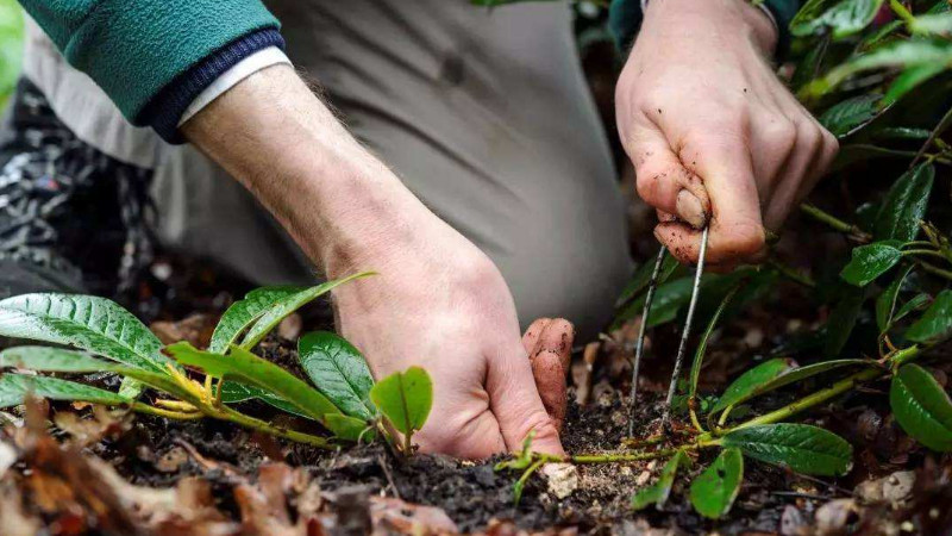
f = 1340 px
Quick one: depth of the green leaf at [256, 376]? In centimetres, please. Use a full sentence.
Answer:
The camera is separated from the green leaf at [256, 376] by 64.8 cm.
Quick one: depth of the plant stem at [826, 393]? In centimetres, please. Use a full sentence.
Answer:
The camera is separated from the plant stem at [826, 393] by 72.4 cm.
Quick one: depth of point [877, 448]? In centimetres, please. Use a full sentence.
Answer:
The camera is separated from point [877, 448] by 74.0 cm.
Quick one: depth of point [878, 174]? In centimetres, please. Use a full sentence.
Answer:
The camera is separated from point [878, 174] by 99.4 cm.
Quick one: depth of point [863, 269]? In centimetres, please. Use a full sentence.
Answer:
The camera is separated from point [863, 269] by 71.5 cm.
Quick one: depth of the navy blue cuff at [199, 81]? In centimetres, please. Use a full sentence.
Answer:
The camera is separated from the navy blue cuff at [199, 81] by 77.4 cm.
